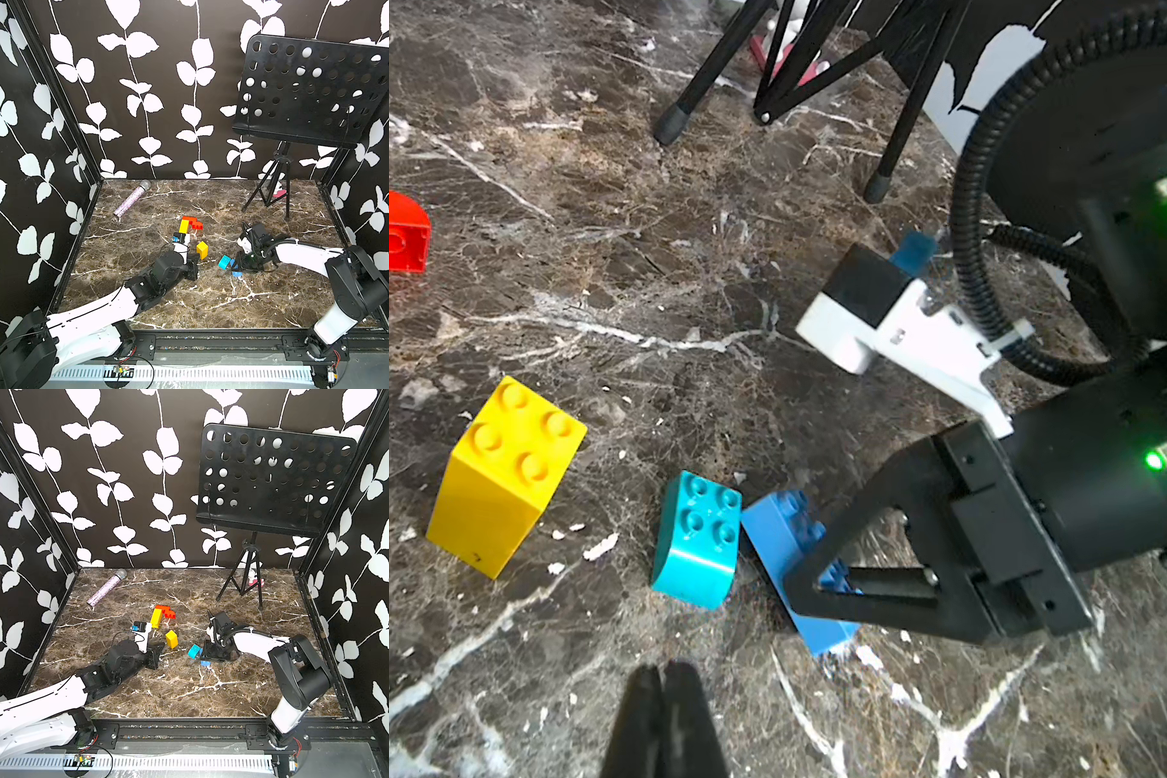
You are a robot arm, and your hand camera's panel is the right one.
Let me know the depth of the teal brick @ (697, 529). Depth: 250 millimeters.
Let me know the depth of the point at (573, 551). Depth: 235 millimeters.
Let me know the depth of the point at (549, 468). Depth: 163 millimeters.
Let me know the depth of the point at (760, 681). Depth: 260 millimeters.
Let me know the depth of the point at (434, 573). Depth: 199 millimeters.
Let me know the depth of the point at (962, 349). Depth: 258 millimeters.
